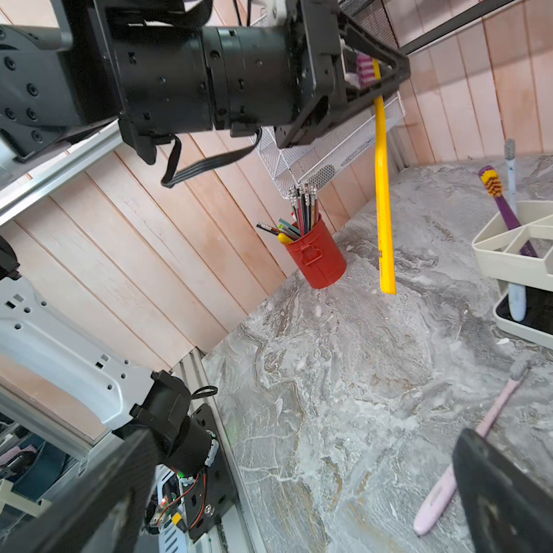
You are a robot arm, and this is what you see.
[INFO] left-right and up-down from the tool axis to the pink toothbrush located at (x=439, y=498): Right 12 cm, down 20 cm.
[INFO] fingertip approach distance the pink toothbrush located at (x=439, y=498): 10 cm.
